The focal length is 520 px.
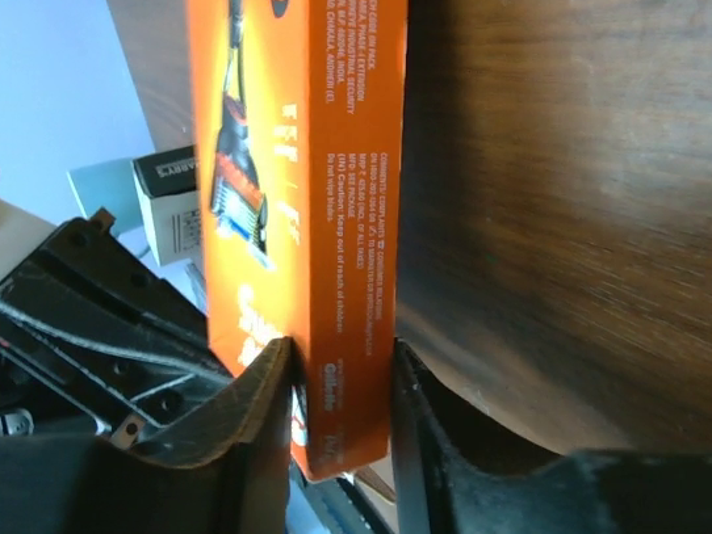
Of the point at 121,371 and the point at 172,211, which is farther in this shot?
the point at 172,211

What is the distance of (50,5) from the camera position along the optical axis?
22.13 inches

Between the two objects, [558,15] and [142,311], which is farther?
[142,311]

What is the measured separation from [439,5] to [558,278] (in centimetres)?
7.1

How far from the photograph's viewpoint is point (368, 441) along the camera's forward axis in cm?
13.4

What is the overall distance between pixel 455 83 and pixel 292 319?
72 millimetres

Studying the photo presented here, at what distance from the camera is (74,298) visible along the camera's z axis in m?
0.215

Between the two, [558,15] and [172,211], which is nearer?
[558,15]

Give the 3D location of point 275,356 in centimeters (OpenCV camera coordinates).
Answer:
(-1.9, 2.2, 12.3)

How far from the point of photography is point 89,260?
0.740 feet

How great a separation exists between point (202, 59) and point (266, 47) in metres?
0.068

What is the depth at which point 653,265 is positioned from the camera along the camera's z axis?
0.100m

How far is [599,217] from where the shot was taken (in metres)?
0.107

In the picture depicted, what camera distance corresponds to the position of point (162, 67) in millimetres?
437

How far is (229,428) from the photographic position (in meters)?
0.081

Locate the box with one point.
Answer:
(311,160)

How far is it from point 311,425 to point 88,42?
2.048 ft

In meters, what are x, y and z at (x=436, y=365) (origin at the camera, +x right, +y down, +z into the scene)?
(0.030, 0.037, 0.193)
